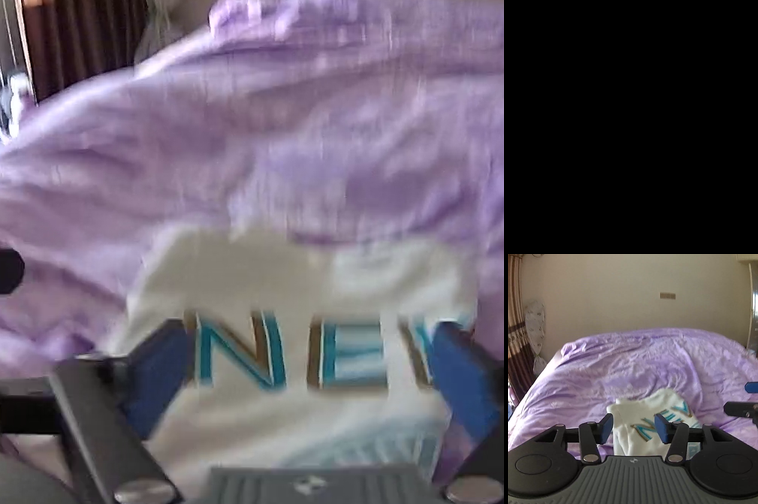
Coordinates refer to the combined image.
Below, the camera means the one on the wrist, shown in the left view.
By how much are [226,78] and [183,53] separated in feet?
0.628

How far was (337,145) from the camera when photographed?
67.0 cm

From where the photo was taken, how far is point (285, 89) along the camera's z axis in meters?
0.767

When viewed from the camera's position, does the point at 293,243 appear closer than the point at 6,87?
Yes

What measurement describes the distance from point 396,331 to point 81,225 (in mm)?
334

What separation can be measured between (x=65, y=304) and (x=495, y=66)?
2.653 feet

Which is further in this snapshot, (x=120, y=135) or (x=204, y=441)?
(x=120, y=135)

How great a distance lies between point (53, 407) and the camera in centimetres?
8.5

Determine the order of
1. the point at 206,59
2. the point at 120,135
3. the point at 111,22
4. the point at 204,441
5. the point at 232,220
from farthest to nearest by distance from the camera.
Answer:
the point at 111,22 → the point at 206,59 → the point at 120,135 → the point at 232,220 → the point at 204,441

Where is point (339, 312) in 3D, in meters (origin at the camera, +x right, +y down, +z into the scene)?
(0.067, 0.048, 0.436)

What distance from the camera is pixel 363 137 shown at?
0.677 metres

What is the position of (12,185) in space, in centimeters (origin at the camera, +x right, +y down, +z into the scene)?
(-26.8, -6.8, 58.4)

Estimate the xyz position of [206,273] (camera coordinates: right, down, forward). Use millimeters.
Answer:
(-36, 17, 446)

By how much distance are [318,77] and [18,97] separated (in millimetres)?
1456

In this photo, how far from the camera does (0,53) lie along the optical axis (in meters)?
2.027

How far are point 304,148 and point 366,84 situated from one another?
20.0 centimetres

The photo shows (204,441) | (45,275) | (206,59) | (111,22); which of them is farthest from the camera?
(111,22)

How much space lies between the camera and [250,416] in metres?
0.338

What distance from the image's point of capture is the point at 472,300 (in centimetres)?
41.6

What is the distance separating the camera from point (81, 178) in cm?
61.9

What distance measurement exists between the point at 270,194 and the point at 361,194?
0.099m

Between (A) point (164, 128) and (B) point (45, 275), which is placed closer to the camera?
(B) point (45, 275)

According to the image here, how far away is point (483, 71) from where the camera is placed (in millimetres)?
862
